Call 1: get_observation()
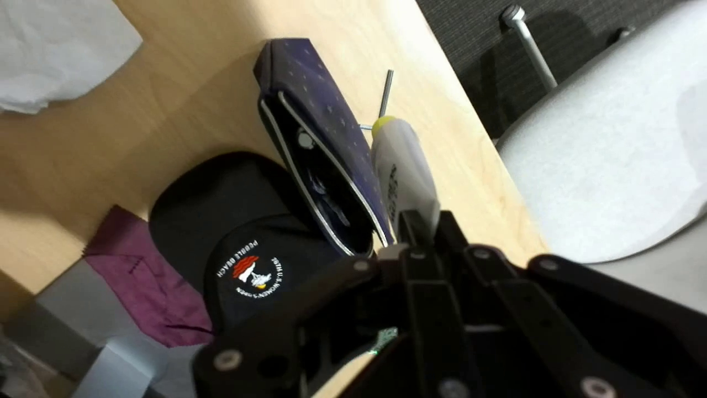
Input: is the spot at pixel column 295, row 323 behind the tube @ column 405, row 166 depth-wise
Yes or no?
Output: No
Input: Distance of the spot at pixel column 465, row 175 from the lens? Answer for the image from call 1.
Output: ~16.8 inches
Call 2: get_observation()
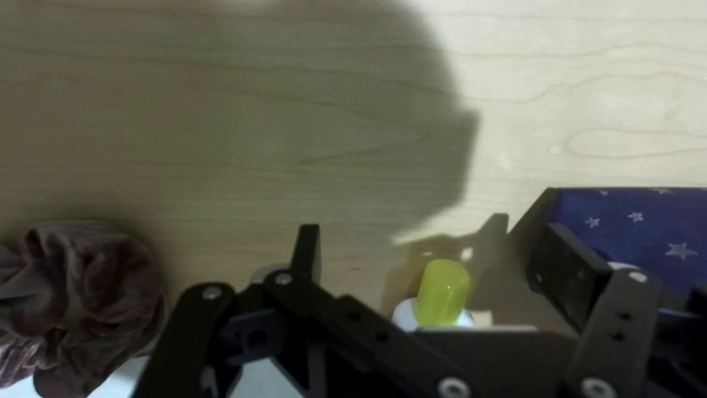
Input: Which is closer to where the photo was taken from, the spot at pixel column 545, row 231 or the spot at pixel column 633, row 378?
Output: The spot at pixel column 633, row 378
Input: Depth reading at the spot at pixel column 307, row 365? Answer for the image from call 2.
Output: ~4.0 inches
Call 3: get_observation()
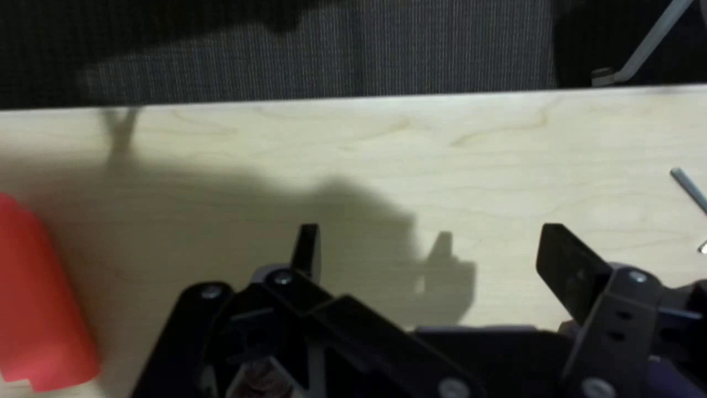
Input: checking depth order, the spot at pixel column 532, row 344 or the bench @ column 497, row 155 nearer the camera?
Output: The spot at pixel column 532, row 344
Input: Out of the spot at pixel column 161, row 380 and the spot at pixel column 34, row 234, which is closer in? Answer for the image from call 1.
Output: The spot at pixel column 34, row 234
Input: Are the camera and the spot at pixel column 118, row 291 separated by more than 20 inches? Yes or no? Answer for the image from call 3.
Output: No
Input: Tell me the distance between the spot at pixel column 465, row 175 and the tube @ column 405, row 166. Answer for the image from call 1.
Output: ~10.7 inches
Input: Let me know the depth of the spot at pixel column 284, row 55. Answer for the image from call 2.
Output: ~6.2 inches
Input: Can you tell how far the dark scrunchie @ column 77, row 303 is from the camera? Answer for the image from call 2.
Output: ~7.4 inches
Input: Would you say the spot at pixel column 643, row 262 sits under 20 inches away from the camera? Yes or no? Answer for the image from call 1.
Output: No
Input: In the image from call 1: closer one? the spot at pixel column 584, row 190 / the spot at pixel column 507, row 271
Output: The spot at pixel column 507, row 271
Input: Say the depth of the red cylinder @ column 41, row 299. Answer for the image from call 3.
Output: ~9.0 inches
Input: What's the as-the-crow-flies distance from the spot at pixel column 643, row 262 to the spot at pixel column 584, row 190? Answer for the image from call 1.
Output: ~9.2 inches
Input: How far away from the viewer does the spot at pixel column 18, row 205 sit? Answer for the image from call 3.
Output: ~8.9 inches
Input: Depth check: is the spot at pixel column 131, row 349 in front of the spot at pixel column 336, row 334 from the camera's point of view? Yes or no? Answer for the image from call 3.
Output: No
